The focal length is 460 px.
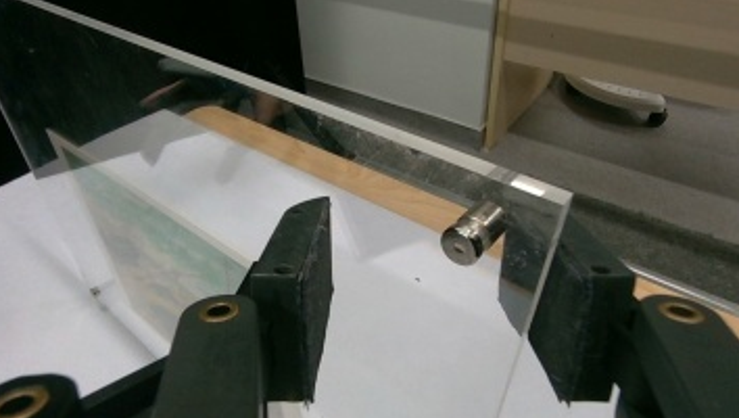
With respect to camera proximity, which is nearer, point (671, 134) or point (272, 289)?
point (272, 289)

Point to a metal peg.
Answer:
[472, 233]

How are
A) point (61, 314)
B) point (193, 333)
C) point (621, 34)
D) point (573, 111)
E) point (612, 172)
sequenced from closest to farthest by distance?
1. point (193, 333)
2. point (61, 314)
3. point (621, 34)
4. point (612, 172)
5. point (573, 111)

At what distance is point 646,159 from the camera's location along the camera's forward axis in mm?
1441

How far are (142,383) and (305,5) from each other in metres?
1.74

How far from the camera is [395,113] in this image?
66.16 inches

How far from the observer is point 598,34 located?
1.14m

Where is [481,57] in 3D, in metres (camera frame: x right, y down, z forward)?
(0.336, -0.455, 1.350)

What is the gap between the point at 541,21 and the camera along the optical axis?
1.21m

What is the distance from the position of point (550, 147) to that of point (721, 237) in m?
0.55

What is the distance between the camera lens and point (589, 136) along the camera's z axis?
1.56 meters

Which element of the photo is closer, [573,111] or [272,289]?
[272,289]

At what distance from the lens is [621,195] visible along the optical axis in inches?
52.10

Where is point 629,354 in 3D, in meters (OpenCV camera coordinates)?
(0.040, 0.022, 0.068)

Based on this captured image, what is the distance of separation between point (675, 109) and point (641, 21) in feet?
2.49

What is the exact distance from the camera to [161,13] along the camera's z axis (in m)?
1.12

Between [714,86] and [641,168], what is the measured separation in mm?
394

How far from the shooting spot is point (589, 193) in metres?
1.34
